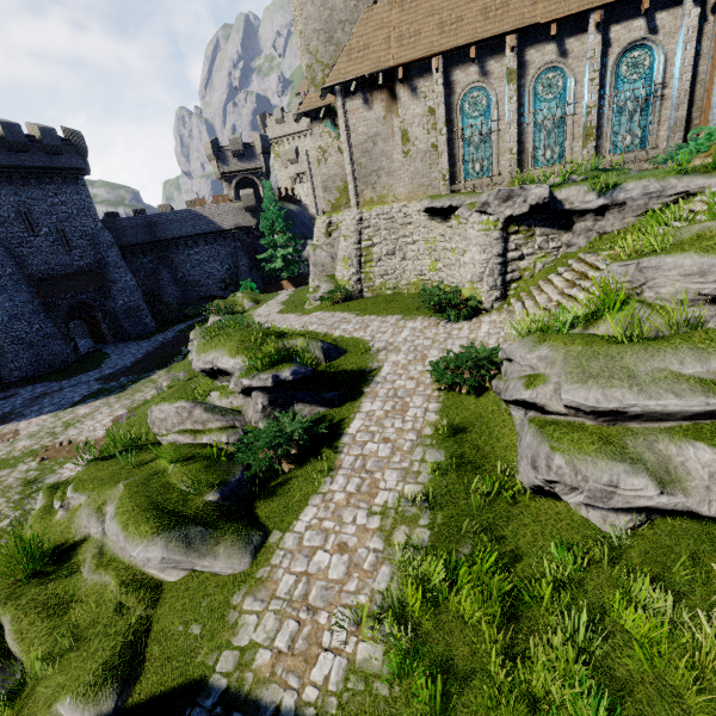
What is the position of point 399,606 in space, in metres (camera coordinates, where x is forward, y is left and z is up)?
(5.10, -0.55, -3.32)

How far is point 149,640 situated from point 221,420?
5011 mm

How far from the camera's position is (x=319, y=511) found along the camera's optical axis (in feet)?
23.1

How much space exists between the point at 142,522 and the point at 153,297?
39.9 metres

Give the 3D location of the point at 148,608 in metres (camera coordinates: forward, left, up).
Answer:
(5.87, 3.21, -3.83)

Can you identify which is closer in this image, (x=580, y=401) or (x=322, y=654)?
(x=322, y=654)

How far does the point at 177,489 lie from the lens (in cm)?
689

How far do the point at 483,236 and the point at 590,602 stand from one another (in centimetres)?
1187

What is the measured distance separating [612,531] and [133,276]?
41.1 m

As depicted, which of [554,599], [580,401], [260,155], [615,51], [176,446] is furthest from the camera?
[260,155]

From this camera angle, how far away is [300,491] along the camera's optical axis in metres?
7.59

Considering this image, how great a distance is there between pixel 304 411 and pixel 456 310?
7.34m

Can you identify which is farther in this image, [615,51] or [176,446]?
[615,51]

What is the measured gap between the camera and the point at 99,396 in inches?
819

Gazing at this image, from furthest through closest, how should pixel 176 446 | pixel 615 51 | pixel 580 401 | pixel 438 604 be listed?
pixel 615 51, pixel 176 446, pixel 580 401, pixel 438 604

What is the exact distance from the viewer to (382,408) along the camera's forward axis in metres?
9.74

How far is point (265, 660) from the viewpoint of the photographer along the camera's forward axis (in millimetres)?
4936

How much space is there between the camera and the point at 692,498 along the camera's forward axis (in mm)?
5111

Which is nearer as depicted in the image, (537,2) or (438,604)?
(438,604)

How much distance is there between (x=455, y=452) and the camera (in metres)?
7.86

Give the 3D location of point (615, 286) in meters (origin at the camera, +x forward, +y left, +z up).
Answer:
(7.02, -4.74, 1.31)

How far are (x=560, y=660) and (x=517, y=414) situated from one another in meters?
4.40

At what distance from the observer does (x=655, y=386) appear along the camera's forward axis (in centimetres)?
530
